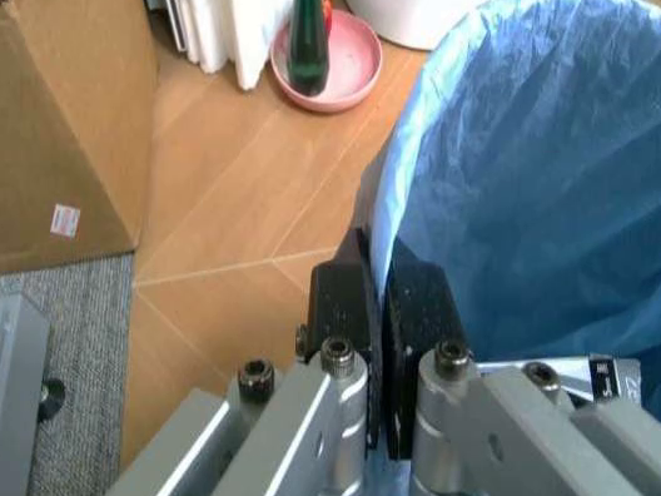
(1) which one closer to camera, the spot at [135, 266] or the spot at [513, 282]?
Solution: the spot at [513, 282]
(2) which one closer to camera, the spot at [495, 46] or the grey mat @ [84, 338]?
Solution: the spot at [495, 46]
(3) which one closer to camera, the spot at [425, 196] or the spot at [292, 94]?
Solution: the spot at [425, 196]
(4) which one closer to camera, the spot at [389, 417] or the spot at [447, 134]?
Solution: the spot at [389, 417]
